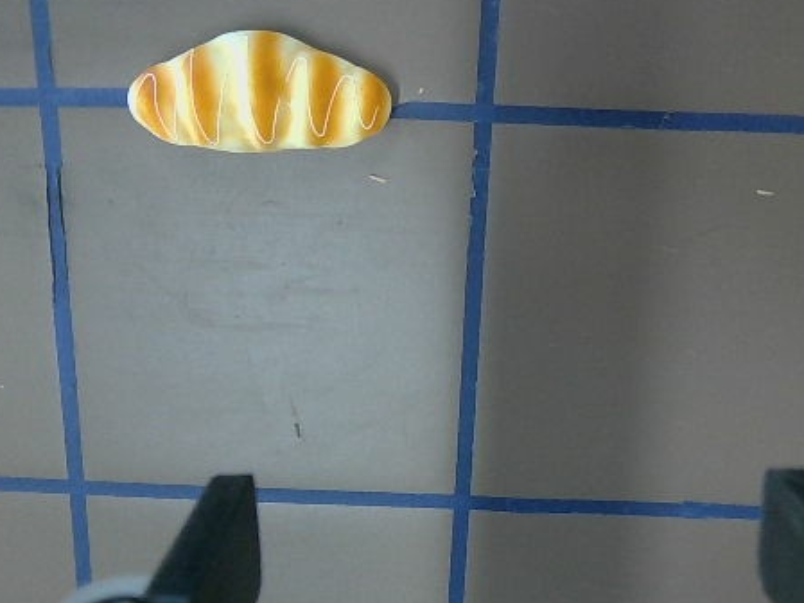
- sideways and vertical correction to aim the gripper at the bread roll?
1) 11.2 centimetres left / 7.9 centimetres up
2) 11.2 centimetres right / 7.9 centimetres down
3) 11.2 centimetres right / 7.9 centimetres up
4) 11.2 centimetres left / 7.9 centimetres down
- 1
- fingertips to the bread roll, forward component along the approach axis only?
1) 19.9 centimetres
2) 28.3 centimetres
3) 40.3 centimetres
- 2
